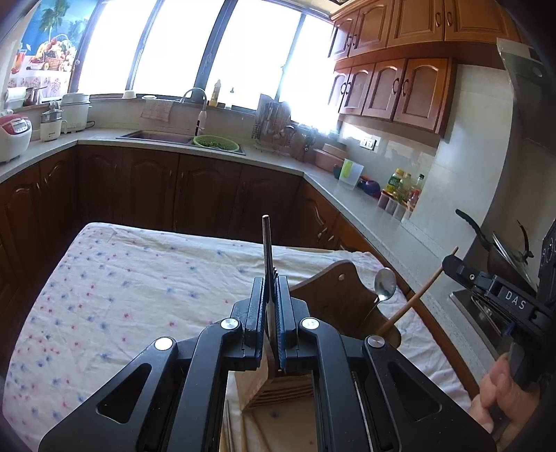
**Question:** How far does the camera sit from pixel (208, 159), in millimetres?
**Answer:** 1076 mm

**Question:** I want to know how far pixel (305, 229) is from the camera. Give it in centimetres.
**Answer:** 110.4 cm

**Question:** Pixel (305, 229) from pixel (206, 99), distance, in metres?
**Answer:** 1.140 m

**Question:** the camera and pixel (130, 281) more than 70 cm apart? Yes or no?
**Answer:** no

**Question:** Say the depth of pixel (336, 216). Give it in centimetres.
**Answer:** 86.2 cm

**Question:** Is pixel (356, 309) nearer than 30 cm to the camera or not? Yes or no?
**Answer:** yes

